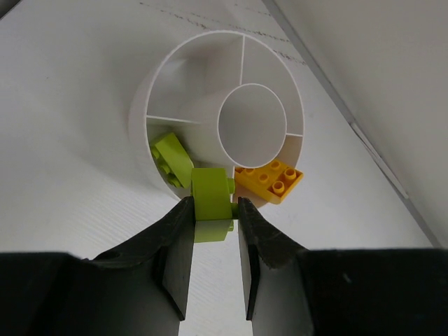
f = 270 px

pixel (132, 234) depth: 0.28 m
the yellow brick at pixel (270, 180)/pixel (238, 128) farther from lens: Pixel (238, 128)
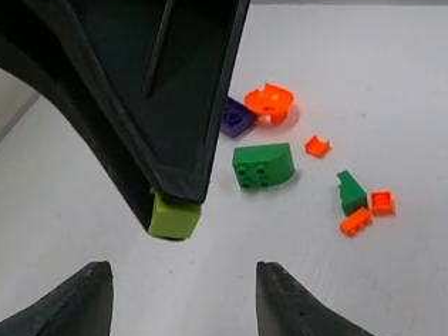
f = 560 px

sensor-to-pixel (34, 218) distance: 0.53 m
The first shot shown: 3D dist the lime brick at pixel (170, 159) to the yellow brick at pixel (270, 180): 0.09 m
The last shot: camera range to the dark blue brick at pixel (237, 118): 0.53 m
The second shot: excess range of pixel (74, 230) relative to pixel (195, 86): 0.33 m
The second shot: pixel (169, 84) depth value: 0.17 m
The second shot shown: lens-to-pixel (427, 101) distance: 0.51 m
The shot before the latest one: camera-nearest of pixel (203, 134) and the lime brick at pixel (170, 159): Pixel (203, 134)
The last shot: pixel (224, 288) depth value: 0.42 m
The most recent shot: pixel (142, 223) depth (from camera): 0.17 m
